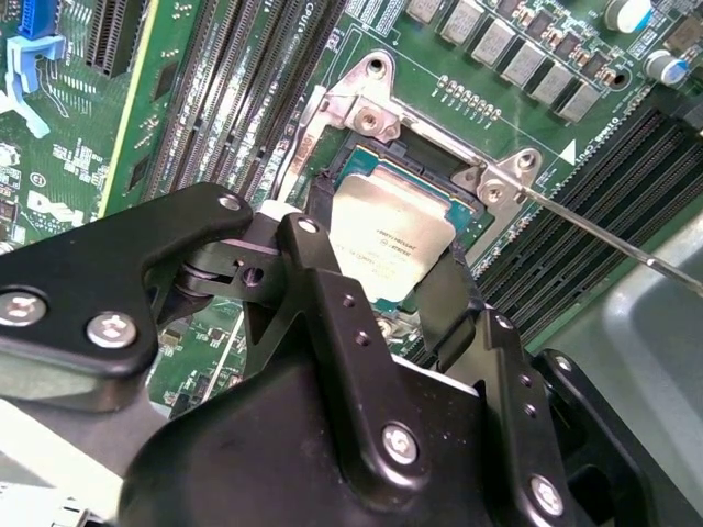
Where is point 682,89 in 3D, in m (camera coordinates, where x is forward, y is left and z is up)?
(0.116, -0.090, 0.047)

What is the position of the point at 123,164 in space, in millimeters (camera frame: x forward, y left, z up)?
(114, 60, 26)

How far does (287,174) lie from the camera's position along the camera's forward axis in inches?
5.57

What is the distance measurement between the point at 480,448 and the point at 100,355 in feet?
0.212

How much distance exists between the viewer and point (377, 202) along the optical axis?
0.138 m

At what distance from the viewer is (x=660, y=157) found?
0.133 metres

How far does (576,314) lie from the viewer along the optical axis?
17.5 cm

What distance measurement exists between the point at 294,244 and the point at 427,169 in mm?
60

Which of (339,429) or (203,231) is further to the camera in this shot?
(203,231)

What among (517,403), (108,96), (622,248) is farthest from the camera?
(108,96)

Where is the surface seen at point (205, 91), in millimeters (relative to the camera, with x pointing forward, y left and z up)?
(126, 42, 50)

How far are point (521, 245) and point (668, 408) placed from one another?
0.067m

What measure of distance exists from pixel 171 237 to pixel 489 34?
0.307 ft

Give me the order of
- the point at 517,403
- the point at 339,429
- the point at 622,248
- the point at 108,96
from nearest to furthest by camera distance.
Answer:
the point at 339,429
the point at 517,403
the point at 622,248
the point at 108,96

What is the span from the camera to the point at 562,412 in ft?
0.343

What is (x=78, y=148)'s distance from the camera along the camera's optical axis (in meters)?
0.140

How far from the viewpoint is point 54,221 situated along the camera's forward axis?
157 millimetres

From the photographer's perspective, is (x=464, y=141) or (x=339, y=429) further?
(x=464, y=141)

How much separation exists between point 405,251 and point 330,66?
0.064 m

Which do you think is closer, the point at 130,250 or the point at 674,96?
the point at 130,250

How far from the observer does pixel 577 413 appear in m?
0.102

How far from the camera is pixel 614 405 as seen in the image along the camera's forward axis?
0.484 ft

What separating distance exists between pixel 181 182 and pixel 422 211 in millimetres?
79
